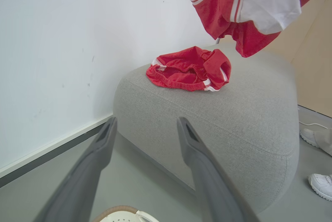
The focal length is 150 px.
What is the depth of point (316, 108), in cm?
101.2
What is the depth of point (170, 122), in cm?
41.3
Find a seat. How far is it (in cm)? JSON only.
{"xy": [226, 122], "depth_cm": 35.9}
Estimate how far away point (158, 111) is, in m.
0.432
